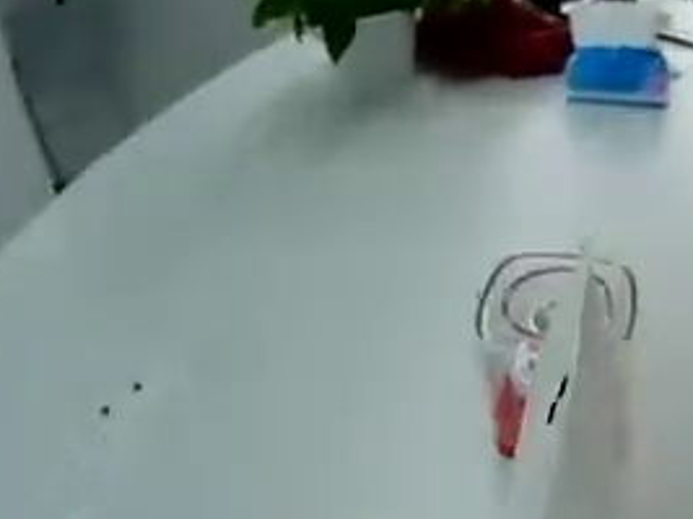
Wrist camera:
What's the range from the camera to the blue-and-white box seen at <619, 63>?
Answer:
It's 60.4 cm away.
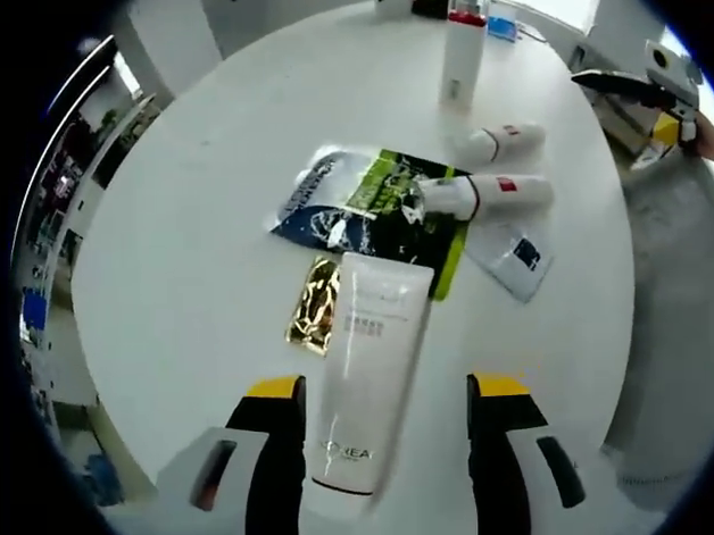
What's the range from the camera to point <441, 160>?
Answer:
It's 19.8 cm away.
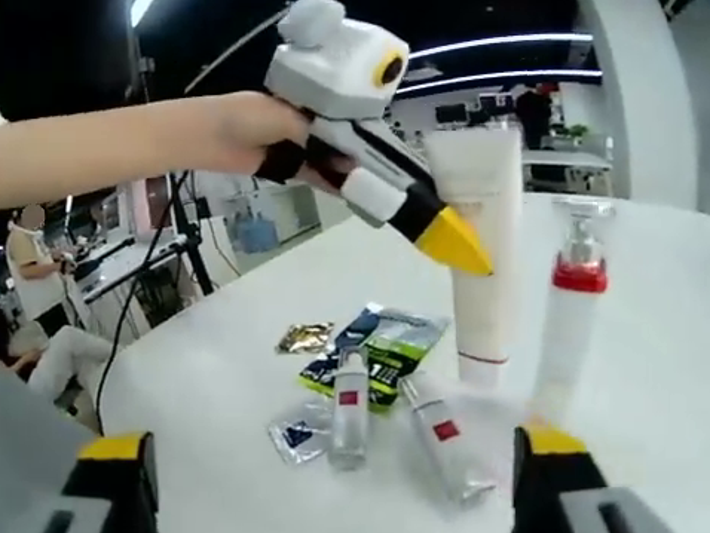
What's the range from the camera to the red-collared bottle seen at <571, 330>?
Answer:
It's 15.3 cm away.
